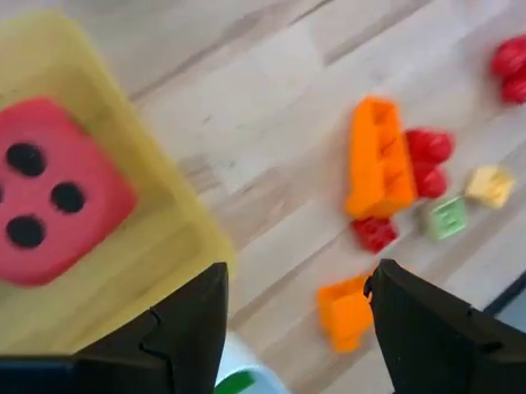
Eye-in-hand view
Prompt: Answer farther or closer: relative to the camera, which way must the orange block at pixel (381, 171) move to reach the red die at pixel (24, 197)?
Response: closer

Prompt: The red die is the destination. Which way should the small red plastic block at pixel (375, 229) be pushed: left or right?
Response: left

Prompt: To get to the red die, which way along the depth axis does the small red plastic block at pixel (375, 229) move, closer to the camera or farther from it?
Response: closer

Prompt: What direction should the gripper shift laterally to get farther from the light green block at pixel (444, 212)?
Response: left

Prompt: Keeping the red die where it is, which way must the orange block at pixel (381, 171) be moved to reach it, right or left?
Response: left

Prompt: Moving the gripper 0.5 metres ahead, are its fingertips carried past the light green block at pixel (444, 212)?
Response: yes

